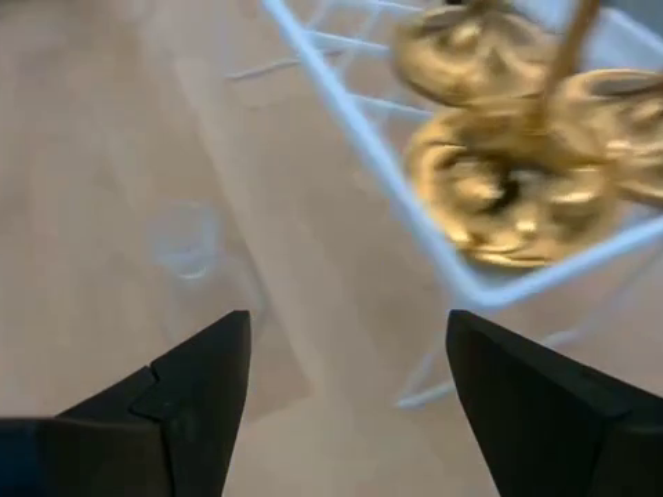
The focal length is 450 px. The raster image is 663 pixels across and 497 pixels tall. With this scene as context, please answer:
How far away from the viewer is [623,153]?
0.513 ft

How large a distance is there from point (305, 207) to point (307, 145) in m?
0.07

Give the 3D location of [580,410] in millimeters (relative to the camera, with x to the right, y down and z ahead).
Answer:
(34, 22, 63)

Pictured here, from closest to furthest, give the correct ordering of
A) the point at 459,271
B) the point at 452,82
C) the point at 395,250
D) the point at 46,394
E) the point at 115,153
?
the point at 459,271 < the point at 452,82 < the point at 46,394 < the point at 395,250 < the point at 115,153

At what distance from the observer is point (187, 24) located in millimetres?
462

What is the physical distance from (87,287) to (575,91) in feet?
0.97

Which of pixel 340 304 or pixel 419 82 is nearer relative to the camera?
pixel 419 82

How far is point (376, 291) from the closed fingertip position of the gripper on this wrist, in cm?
19.1

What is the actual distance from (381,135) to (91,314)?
0.26 m

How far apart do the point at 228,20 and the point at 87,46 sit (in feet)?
0.48

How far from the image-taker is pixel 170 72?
0.42m

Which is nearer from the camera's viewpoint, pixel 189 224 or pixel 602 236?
pixel 602 236

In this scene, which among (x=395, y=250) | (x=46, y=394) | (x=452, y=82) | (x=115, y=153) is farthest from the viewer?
(x=115, y=153)

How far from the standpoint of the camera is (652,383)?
27.1 cm

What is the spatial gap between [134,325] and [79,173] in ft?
0.49

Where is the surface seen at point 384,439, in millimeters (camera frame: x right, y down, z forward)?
(29, 106, 249)

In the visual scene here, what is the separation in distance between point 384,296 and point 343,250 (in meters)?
0.04

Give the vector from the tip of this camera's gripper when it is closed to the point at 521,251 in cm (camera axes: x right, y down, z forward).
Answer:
(5.3, -1.8, 2.8)

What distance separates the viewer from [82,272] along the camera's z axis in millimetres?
298

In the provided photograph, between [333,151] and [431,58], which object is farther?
[333,151]

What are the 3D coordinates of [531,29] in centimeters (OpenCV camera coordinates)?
(8.0, -8.9, 18.5)

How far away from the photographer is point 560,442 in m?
0.07

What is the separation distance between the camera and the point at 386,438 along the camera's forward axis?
24.9cm

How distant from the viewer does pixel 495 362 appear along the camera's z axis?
0.278 ft

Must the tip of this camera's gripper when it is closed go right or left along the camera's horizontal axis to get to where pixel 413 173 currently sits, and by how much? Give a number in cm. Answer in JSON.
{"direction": "right", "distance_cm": 2.4}

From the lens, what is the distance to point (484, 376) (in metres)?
0.09

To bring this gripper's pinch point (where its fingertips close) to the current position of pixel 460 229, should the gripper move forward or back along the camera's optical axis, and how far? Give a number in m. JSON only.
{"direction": "forward", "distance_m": 0.028}
